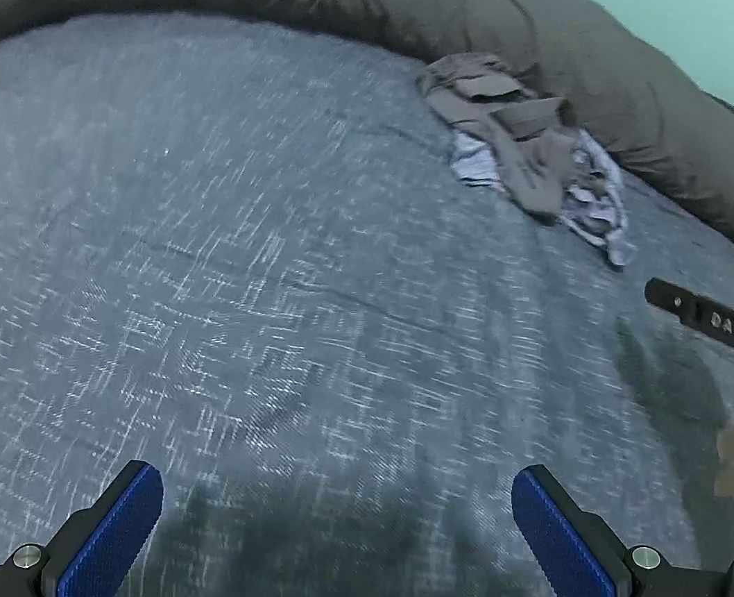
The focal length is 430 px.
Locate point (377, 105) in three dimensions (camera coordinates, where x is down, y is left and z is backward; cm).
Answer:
(-17.2, -1.1, -35.5)

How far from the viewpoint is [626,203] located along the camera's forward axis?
1.379 feet

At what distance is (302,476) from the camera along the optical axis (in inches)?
6.16

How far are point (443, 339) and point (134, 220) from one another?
0.179m

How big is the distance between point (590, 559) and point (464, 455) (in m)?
0.121

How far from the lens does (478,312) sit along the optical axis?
0.240m

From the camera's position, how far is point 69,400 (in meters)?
0.142

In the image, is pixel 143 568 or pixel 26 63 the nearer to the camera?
pixel 143 568

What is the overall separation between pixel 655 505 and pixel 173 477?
26.4cm

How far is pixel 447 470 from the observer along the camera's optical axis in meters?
0.176

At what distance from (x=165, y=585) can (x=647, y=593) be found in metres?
0.147

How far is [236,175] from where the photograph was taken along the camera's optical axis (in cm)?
24.9

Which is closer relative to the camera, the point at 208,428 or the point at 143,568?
the point at 143,568

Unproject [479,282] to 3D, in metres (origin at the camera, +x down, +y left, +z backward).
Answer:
(-0.010, -0.069, -0.256)

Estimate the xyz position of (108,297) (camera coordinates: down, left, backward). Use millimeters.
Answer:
(-3, 122, -177)

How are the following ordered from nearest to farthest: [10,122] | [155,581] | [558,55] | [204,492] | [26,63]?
1. [155,581]
2. [204,492]
3. [10,122]
4. [26,63]
5. [558,55]

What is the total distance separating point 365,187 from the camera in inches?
10.89

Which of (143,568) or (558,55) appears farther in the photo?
(558,55)

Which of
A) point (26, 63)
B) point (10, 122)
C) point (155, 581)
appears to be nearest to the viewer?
point (155, 581)

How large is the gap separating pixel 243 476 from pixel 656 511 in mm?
238

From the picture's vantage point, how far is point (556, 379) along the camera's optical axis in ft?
0.751

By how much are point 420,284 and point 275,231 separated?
85 mm

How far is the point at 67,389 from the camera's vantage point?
14.5cm
